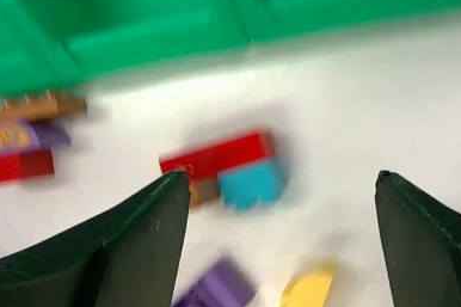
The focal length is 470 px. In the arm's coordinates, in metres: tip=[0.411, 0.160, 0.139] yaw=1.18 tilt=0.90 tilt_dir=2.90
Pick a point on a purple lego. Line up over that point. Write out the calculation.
Purple lego: pixel (219, 296)
Spot straight below the gripper: (327, 157)
Gap right in the picture ≈ -0.062 m
Gap up in the picture ≈ -0.081 m
Picture right, in the arm's axes = (cos(yaw), sin(yaw)) = (cos(1.18), sin(1.18)) = (0.381, 0.925)
Picture up, in the arm's axes = (-sin(yaw), cos(yaw)) = (-0.925, 0.381)
Move = gap right × picture right + gap up × picture up = -0.062 × (0.381, 0.925) + (-0.081) × (-0.925, 0.381) = (0.051, -0.088) m
Target = tip + move = (0.411, 0.160) + (0.051, -0.088) = (0.462, 0.072) m
Distance to move = √(0.051² + (-0.088)²) = 0.102 m
Lined up already (within 0.02 m)? 0.102 ≥ 0.02, so no
